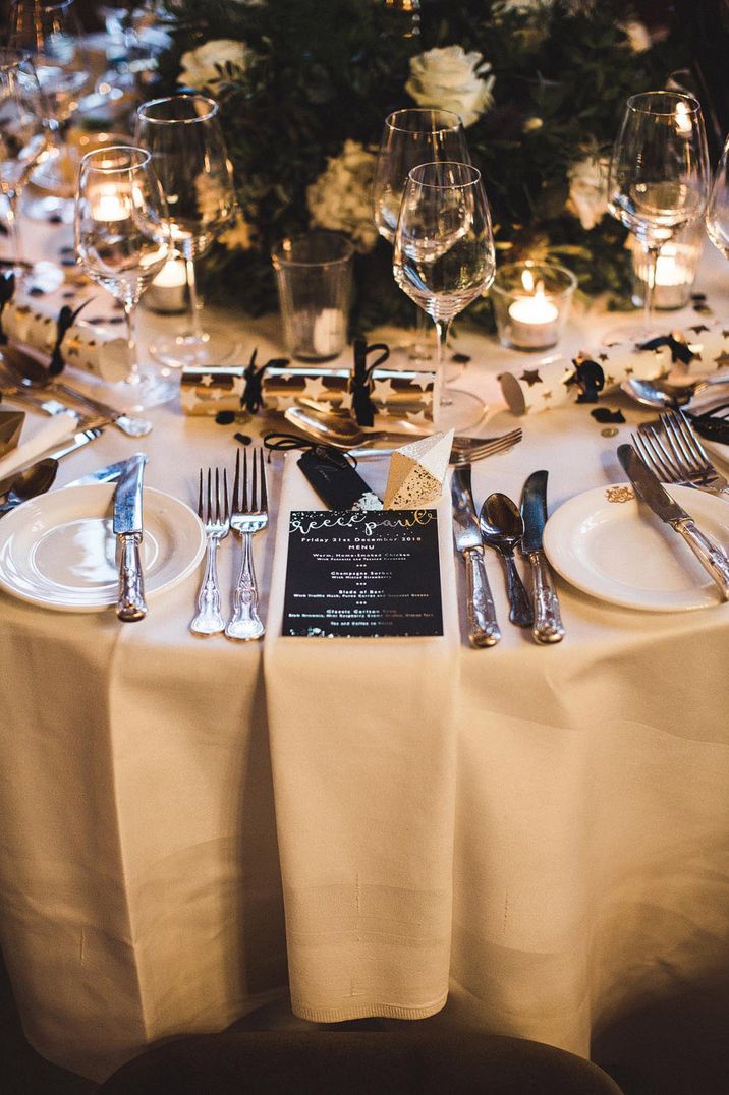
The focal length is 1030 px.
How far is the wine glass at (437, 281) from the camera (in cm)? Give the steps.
Endpoints: (444, 163), (444, 430)
Actual size ~ 32.6 cm
Size in the image = 430 - 163 = 267 px
Distance = focal length * actual size / size in the image = 1030 * 32.6 / 267 = 125.8 cm
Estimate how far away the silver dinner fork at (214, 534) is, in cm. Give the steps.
Endpoints: (215, 467), (207, 636)
Actual size ~ 18.6 cm
Size in the image = sqrt((215 - 207)**2 + (636 - 467)**2) = 169 px
Distance = focal length * actual size / size in the image = 1030 * 18.6 / 169 = 113.4 cm
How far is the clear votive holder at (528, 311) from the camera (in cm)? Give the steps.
Endpoints: (533, 260), (533, 352)
Actual size ~ 14.1 cm
Size in the image = 352 - 260 = 92 px
Distance = focal length * actual size / size in the image = 1030 * 14.1 / 92 = 157.9 cm
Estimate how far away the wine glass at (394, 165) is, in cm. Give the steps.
Endpoints: (454, 114), (410, 357)
Actual size ~ 33.9 cm
Size in the image = sqrt((454 - 410)**2 + (357 - 114)**2) = 247 px
Distance = focal length * actual size / size in the image = 1030 * 33.9 / 247 = 141.4 cm
